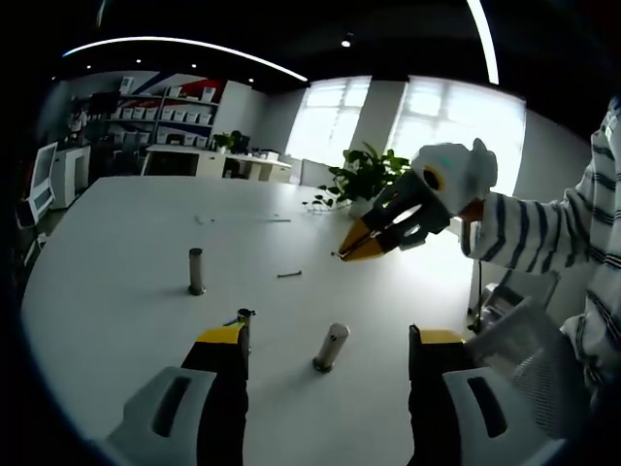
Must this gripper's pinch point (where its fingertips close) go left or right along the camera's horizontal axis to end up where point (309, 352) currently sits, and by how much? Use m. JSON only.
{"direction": "left", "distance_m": 0.022}

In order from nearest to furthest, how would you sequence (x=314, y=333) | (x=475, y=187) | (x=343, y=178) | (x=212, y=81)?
(x=475, y=187)
(x=314, y=333)
(x=343, y=178)
(x=212, y=81)

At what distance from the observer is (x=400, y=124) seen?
2.389m

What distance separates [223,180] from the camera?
0.943 meters

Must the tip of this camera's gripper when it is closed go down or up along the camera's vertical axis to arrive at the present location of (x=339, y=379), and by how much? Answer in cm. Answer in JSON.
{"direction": "down", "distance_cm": 10.2}

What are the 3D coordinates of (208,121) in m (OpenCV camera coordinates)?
(-2.723, -2.718, 3.685)

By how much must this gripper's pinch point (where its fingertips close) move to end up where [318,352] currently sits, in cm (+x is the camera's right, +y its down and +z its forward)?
(-1.0, 8.2, 10.8)

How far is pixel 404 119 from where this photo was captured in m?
2.336

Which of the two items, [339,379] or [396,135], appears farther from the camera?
[396,135]

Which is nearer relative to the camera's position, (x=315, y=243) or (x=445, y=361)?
(x=445, y=361)

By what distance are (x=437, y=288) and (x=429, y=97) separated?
2.791 m

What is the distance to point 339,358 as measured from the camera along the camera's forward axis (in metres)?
0.222

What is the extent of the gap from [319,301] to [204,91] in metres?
5.348

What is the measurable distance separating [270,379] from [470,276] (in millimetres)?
810

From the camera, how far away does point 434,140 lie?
6.968ft

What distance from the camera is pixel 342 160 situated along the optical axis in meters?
3.166

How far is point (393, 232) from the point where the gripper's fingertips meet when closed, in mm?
142

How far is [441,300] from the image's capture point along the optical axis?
1.403ft

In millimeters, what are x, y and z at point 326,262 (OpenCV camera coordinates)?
(5, 55, 453)

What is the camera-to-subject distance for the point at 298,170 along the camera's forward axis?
3812 mm

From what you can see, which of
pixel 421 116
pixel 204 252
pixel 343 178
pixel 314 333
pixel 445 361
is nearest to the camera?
pixel 445 361

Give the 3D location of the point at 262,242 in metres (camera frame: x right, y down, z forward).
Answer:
(-0.140, 0.010, 0.450)

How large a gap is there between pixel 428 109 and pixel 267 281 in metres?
2.903

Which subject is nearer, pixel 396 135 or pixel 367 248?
pixel 367 248

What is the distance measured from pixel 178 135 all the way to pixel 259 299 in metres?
5.076

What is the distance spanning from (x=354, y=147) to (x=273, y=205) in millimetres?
2464

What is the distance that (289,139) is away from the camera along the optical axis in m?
3.946
